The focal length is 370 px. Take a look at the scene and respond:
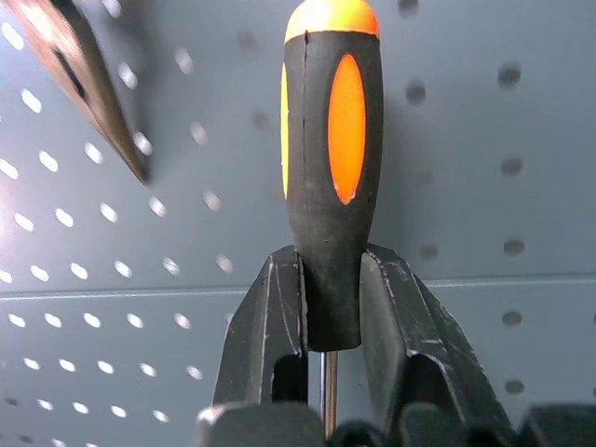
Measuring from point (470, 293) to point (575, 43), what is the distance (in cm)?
8.1

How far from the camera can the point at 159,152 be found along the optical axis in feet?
0.419

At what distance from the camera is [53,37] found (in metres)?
0.108

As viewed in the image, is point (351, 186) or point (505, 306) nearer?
point (351, 186)

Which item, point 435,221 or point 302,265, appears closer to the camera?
point 302,265

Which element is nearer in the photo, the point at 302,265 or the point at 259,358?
the point at 259,358

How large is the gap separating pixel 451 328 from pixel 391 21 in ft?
0.286

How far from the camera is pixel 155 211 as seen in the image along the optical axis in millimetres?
136

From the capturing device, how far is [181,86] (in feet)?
0.390

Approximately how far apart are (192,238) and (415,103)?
0.090 meters

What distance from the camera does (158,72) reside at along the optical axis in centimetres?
11.9

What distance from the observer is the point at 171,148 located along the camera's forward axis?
12.6 cm

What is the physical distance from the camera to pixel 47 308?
0.160m

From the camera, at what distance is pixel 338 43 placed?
7.4 cm

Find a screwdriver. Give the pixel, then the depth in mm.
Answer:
(328,157), 78 mm

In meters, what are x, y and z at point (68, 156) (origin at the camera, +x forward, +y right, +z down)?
(0.136, -0.086, -0.026)

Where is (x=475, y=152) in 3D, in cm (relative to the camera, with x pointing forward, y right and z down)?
(11.3, 5.5, -2.3)

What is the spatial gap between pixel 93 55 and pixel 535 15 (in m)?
0.128
